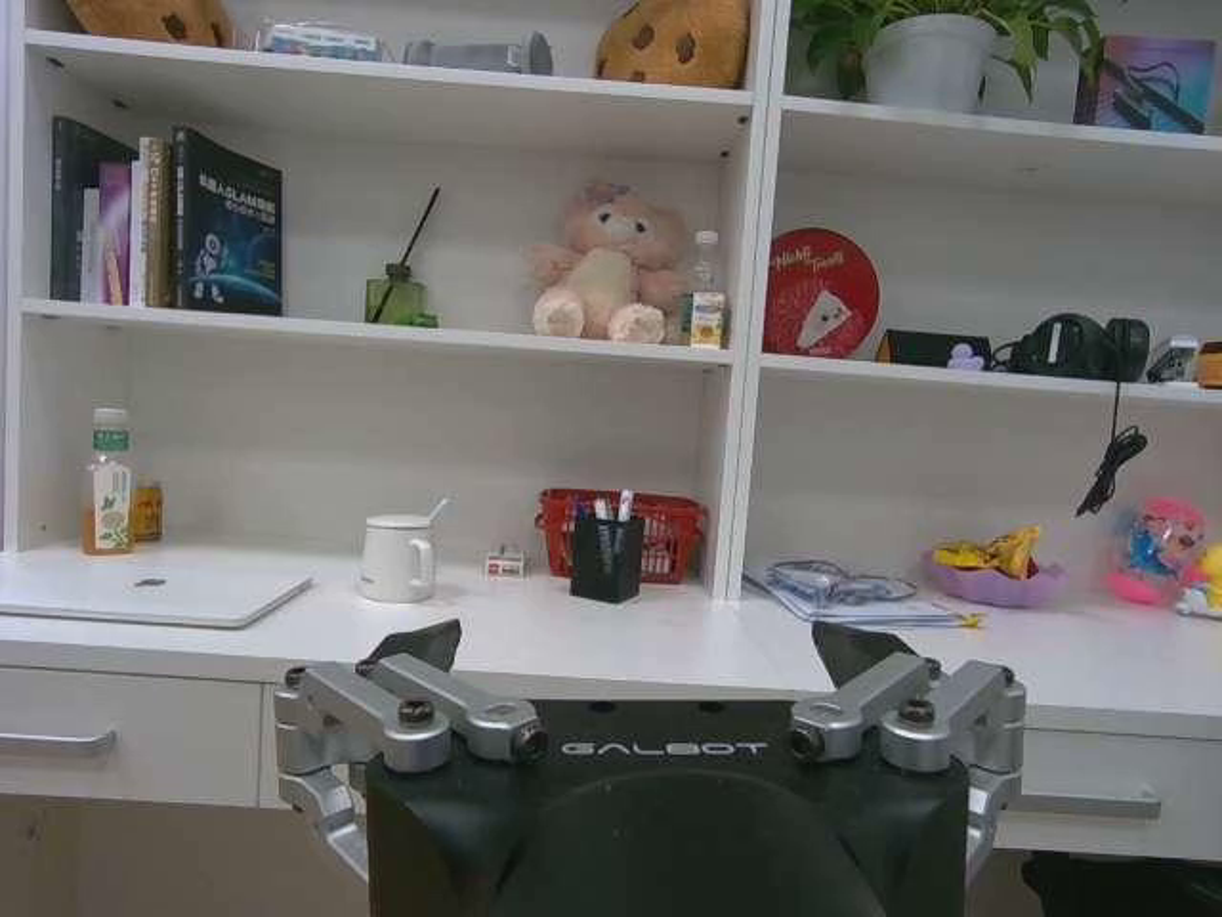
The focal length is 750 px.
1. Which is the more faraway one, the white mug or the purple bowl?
the purple bowl
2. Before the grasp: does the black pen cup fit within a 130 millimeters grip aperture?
yes
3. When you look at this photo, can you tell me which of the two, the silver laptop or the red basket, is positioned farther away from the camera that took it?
the red basket
